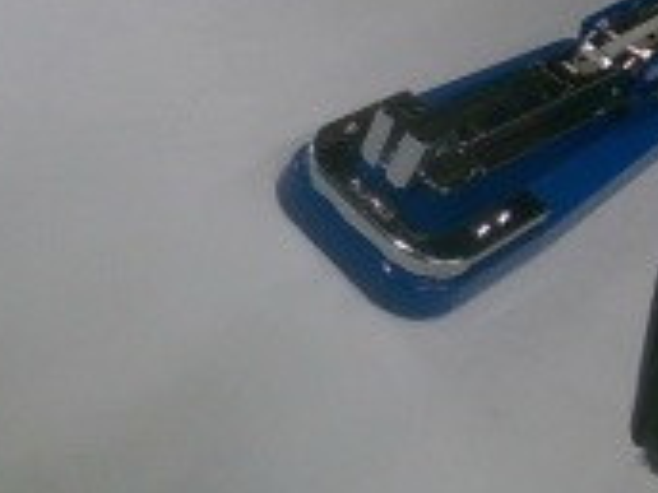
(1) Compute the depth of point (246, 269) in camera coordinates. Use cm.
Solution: I'd say 20.6 cm.
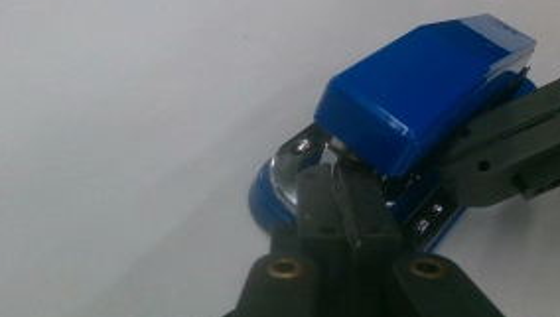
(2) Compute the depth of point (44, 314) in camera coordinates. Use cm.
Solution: I'd say 11.0 cm.
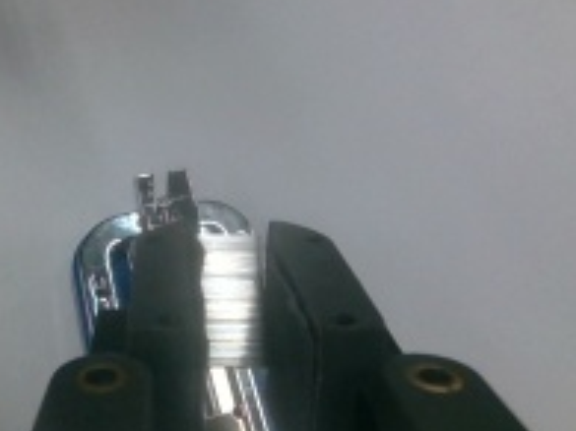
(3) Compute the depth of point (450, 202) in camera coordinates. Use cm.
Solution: I'd say 23.2 cm.
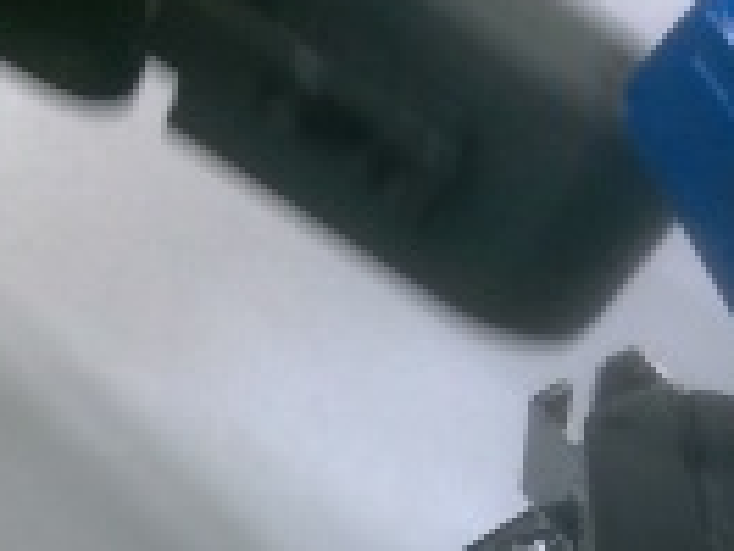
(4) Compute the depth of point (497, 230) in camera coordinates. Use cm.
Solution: I'd say 10.0 cm.
